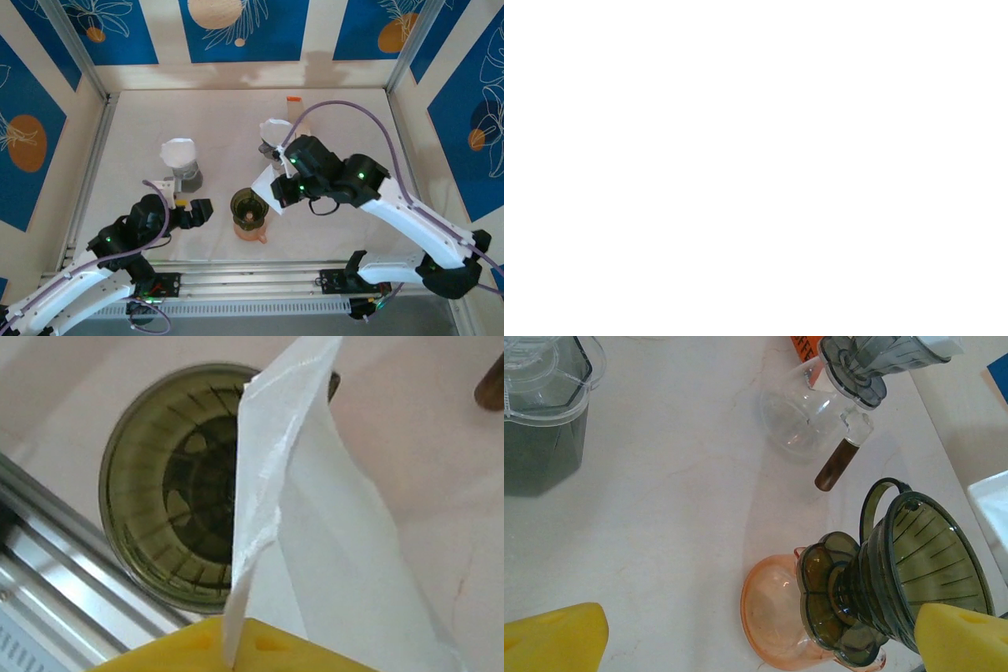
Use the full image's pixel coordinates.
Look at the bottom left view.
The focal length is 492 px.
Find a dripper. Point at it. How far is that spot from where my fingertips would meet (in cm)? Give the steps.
Where the fingertips would meet: at (235, 641), depth ≈ 9.4 cm
Dripper: at (169, 485), depth ≈ 24.2 cm
Ahead = object depth - fingertip depth = 24.2 - 9.4 = 14.8 cm
Right of the fingertips ≈ -3.1 cm
Down from the fingertips ≈ -2.4 cm
Straight-line distance = √(ahead² + right² + down²) = √(14.8² + (-3.1)² + (-2.4)²) = 15.3 cm
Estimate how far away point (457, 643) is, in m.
0.315
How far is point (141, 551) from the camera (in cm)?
22.2
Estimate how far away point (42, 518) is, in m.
0.434
